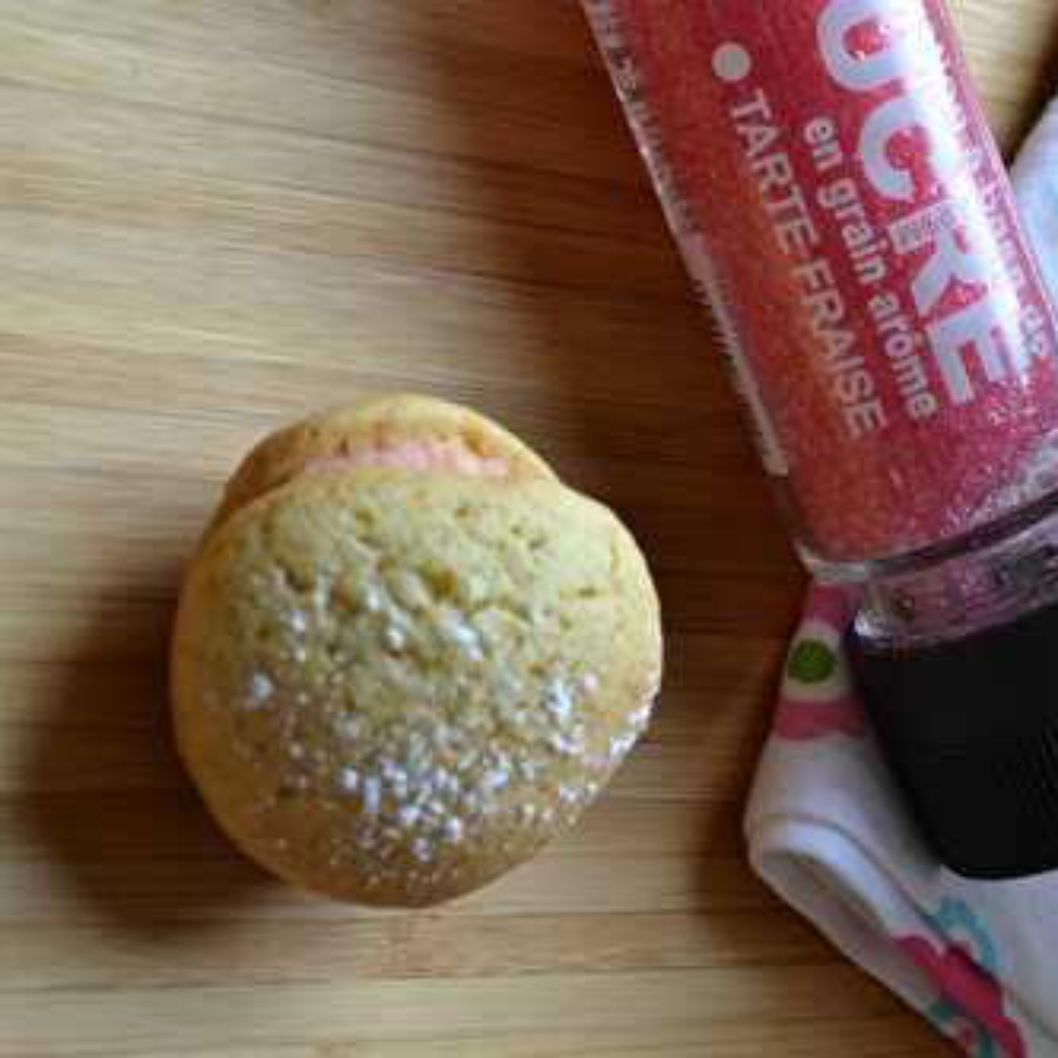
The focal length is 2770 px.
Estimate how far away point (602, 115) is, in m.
0.359
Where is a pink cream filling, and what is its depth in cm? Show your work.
Position in the image: (417, 459)
Endpoints: (309, 462), (509, 462)
Apparent size = 509 - 309 = 200 px
Actual size ≈ 2.3 cm
Distance = focal length · actual size / apparent size = 2770 · 2.3 / 200 = 31.9 cm
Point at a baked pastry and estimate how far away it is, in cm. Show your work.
Position in the image: (408, 652)
Endpoints: (306, 881), (509, 436)
Apparent size = √((509 - 306)² + (881 - 436)²) = 489 px
Actual size ≈ 5.5 cm
Distance = focal length · actual size / apparent size = 2770 · 5.5 / 489 = 31.2 cm
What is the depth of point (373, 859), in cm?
31.2
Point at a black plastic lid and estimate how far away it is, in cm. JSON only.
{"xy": [1037, 732], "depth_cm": 35.6}
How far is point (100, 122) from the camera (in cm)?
32.5
